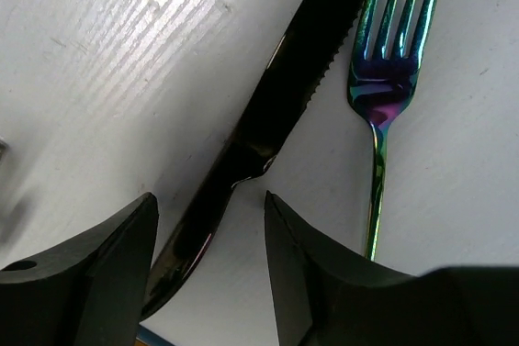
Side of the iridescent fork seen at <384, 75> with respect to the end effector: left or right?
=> Right.
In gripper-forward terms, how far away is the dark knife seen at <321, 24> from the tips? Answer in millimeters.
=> 28 mm.
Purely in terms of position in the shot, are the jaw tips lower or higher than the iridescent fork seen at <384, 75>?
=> Lower.
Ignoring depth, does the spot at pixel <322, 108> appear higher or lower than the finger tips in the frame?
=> Higher.
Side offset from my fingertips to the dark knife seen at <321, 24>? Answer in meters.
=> Right 0.037 m.
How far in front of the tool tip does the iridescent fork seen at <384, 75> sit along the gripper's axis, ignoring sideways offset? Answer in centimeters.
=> 1.9 cm.
